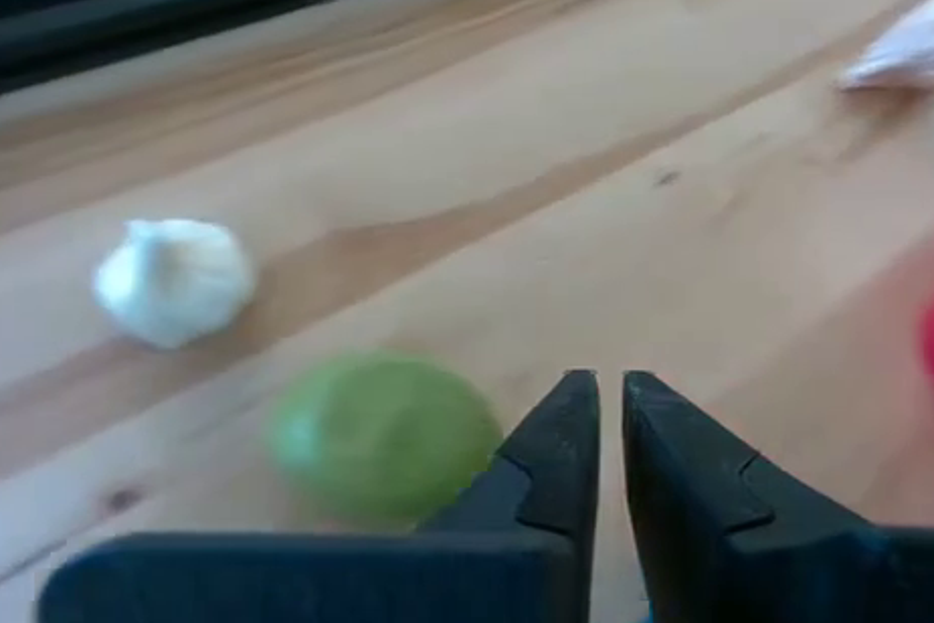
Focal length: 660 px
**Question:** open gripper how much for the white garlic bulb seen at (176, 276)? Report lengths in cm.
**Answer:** 3

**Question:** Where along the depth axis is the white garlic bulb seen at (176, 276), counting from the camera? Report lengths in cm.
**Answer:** 17

